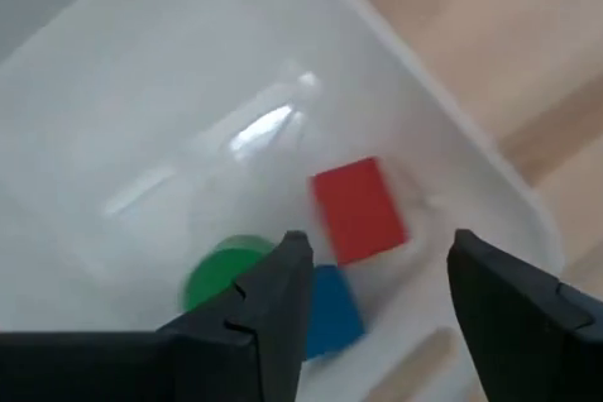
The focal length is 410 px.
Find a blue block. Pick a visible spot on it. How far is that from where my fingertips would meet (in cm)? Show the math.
Where the fingertips would meet: at (379, 253), depth ≈ 11.0 cm
Blue block: at (335, 330), depth ≈ 16.5 cm
Ahead = object depth − fingertip depth = 16.5 − 11.0 = 5.5 cm
Right of the fingertips ≈ -1.2 cm
Down from the fingertips ≈ 4.1 cm
Total distance = √(ahead² + right² + down²) = √(5.5² + (-1.2)² + 4.1²) = 7.0 cm
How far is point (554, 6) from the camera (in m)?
0.200
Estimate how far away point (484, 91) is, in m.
0.196
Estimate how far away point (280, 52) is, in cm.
18.2
